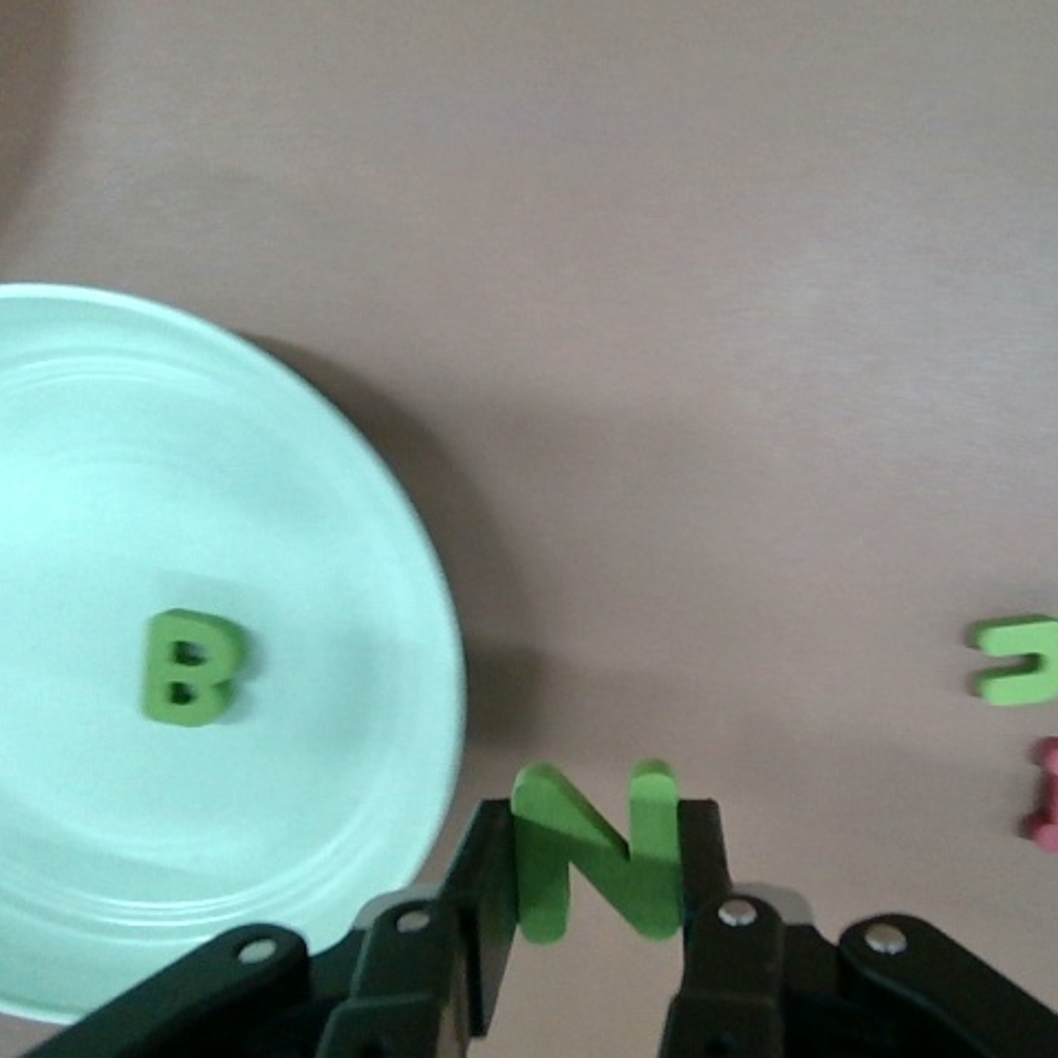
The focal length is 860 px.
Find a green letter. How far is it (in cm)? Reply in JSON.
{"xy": [195, 649], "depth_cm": 23.4}
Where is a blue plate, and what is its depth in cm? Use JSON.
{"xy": [142, 468], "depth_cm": 23.1}
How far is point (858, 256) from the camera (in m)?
0.225
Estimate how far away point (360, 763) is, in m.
0.240
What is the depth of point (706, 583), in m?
0.240
